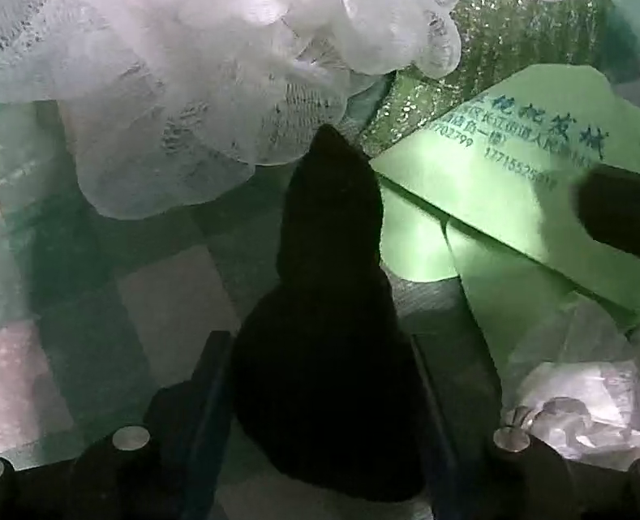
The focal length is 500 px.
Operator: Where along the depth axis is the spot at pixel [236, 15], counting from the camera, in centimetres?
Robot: 7.7
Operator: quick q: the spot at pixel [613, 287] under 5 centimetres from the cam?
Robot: No.
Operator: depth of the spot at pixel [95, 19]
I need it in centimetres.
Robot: 7.8
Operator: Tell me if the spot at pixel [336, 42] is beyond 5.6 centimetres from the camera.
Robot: Yes.
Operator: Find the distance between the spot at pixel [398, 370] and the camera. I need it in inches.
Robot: 4.1
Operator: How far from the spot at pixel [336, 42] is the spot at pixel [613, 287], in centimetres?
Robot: 9.5
